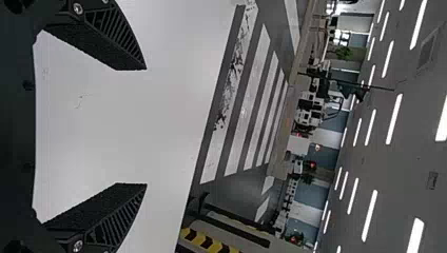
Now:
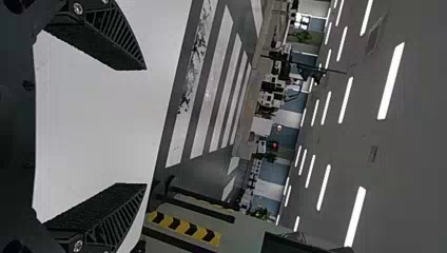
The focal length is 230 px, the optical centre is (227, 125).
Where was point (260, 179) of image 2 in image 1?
[296, 201]
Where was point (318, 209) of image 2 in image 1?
[364, 240]
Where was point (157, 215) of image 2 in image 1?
[190, 232]
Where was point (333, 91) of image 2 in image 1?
[379, 109]
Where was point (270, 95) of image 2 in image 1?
[307, 113]
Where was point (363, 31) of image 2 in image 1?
[413, 44]
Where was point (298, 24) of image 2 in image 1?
[338, 41]
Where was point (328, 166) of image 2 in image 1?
[374, 191]
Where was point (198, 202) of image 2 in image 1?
[231, 222]
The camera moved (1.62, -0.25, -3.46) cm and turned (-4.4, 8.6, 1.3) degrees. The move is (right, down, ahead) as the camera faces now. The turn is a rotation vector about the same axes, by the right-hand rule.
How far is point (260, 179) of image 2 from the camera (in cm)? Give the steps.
In image 1: (296, 201)
Lens distortion: small
Without the rotation = (296, 201) rotated by (4.4, -8.6, -1.3) degrees = (260, 179)
Parallax in x = 260 - 260 = 0 px, too small to triangulate
Depth by eye ≈ 1320.5 cm
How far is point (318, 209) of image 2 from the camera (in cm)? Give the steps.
In image 1: (364, 240)
Lens distortion: small
Without the rotation = (364, 240) rotated by (4.4, -8.6, -1.3) degrees = (319, 209)
Parallax in x = 319 - 318 = 1 px, too small to triangulate
Depth by eye ≈ 603.9 cm
